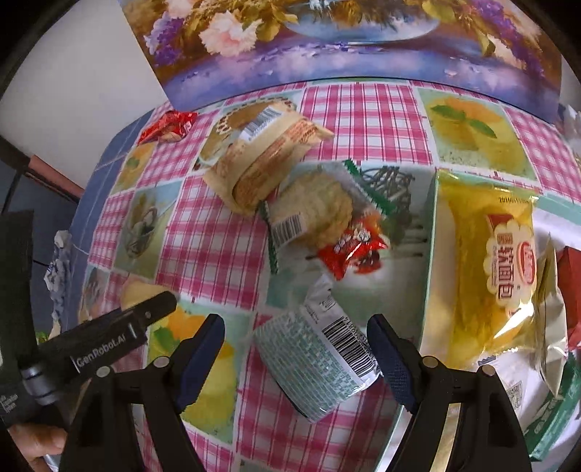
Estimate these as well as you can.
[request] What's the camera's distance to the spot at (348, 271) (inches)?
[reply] Around 5.5 in.
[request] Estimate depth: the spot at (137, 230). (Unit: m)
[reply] Around 0.229 m.
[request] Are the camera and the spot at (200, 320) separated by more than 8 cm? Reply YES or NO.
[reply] YES.
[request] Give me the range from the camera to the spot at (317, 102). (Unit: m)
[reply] Around 0.193 m.
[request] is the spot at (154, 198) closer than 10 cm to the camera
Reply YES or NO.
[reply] NO.
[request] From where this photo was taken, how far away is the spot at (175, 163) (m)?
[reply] Around 0.239 m.
